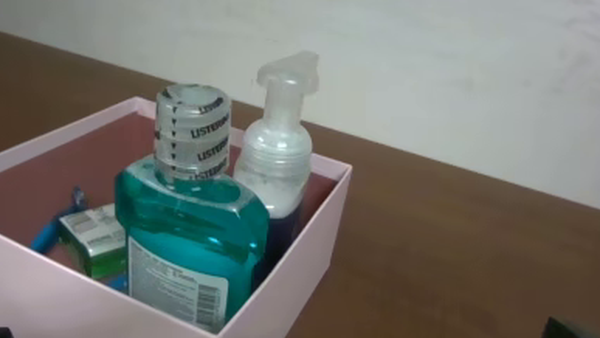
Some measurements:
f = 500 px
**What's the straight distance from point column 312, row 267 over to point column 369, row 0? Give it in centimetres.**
36.3

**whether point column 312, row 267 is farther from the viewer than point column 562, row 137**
no

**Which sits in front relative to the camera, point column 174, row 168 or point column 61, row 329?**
point column 174, row 168

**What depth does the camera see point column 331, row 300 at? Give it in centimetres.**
37.5

